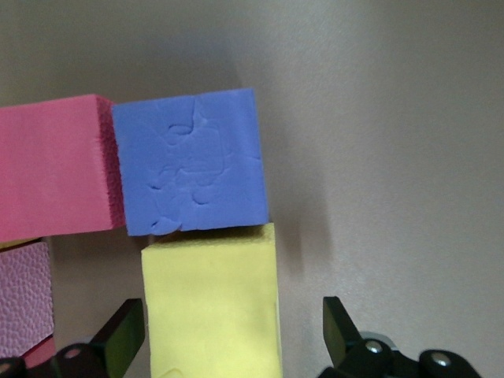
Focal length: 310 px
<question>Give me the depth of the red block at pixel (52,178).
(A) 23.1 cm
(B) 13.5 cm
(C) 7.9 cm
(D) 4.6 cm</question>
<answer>B</answer>
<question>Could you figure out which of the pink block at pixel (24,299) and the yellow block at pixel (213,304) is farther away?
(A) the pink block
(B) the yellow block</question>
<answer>A</answer>
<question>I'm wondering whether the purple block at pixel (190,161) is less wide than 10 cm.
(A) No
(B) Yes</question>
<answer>B</answer>
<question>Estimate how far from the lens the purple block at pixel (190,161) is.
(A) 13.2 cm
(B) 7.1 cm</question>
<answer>A</answer>
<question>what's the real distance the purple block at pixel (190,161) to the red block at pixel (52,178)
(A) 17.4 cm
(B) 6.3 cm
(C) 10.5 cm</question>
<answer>B</answer>
